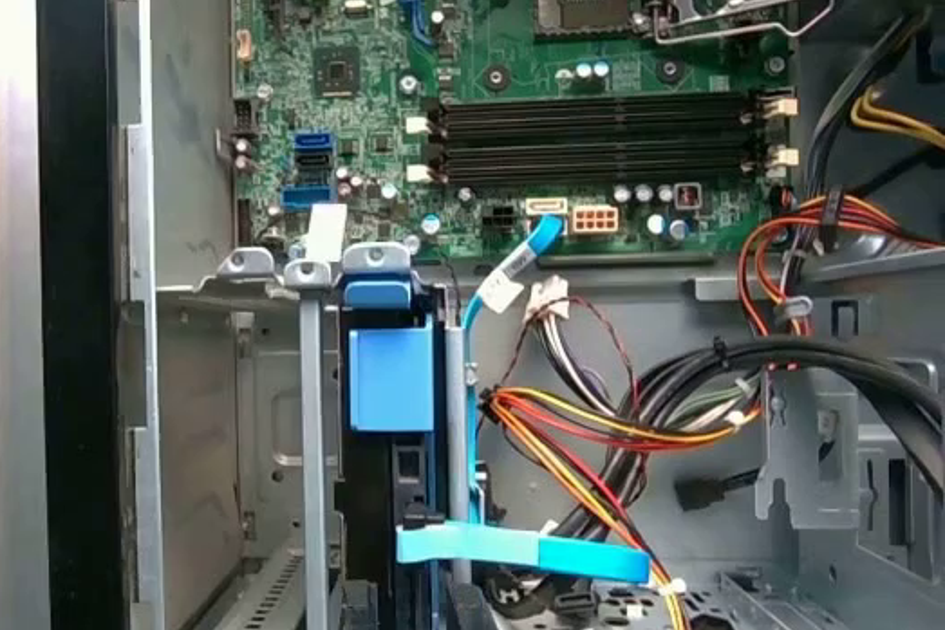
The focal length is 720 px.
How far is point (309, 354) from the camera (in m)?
0.189
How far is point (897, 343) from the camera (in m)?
0.239
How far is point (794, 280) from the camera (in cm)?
28.9
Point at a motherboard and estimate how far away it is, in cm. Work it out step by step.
Position in the image: (465, 67)
Edges: (235, 78), (788, 78)
Apparent span = 788 - 235 = 553 px
Physical span: about 24.4 cm
Depth = focal length * physical span / apparent span = 720 * 24.4 / 553 = 31.8 cm
